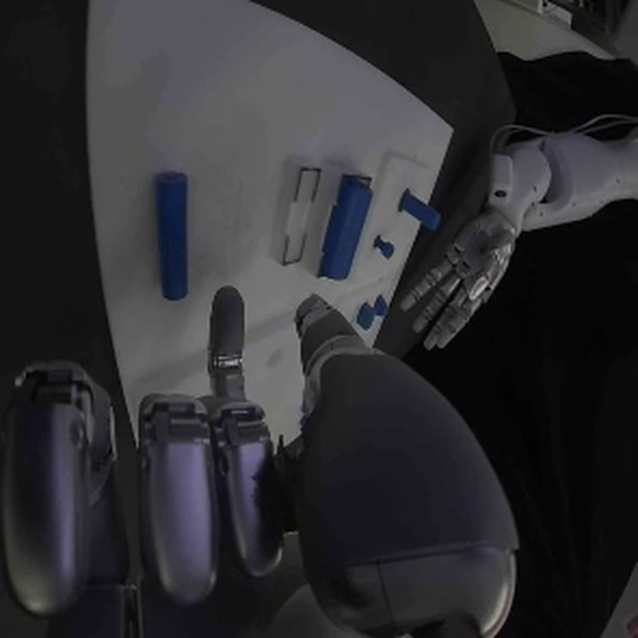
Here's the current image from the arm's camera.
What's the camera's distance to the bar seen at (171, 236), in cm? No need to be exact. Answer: 12 centimeters.
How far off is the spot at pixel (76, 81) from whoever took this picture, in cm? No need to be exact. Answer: 7 centimeters.
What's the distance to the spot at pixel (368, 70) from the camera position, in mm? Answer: 189 millimeters.
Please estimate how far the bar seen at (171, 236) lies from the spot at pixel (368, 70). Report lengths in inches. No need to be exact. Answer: 7 inches.
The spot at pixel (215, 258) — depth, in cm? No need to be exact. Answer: 17 centimeters.
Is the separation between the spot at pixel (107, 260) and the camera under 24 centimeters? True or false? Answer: True.
